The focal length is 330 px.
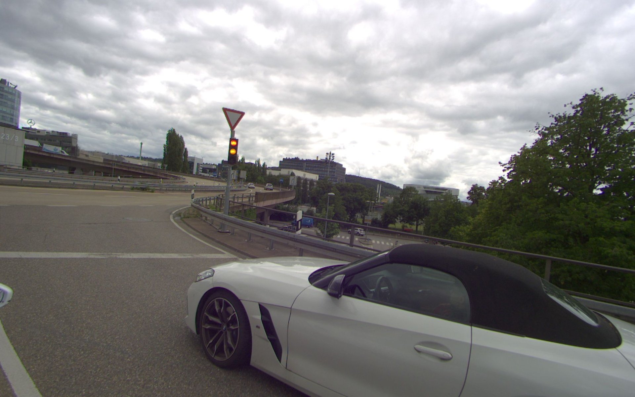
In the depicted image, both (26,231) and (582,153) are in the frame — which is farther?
(582,153)

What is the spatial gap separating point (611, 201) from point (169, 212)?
21.4 m

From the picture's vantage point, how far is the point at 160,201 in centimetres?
2521

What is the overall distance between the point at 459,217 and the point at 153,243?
49.8m

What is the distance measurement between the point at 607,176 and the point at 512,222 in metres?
5.32

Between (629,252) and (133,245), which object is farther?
(629,252)

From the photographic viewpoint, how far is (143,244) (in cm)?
821

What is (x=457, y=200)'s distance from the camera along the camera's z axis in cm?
5277

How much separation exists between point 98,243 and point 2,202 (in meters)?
9.10

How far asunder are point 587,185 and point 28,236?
732 inches

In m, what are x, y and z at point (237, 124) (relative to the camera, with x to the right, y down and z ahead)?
(-2.94, -2.89, 11.86)

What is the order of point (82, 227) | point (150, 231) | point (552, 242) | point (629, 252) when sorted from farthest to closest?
point (552, 242)
point (629, 252)
point (150, 231)
point (82, 227)

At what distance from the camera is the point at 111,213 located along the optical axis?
46.7 ft

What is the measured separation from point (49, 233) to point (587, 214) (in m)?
18.5

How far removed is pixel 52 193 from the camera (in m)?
21.1

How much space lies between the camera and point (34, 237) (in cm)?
723

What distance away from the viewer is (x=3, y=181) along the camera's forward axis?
931 inches

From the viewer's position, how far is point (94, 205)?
650 inches

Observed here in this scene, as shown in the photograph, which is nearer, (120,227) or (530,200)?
(120,227)

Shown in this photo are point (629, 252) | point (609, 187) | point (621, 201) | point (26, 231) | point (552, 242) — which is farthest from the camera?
point (552, 242)

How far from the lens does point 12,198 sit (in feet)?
48.9

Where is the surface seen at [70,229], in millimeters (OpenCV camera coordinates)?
(-6770, 568, 8888)

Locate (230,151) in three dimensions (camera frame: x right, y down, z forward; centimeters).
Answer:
(-311, -190, 1140)
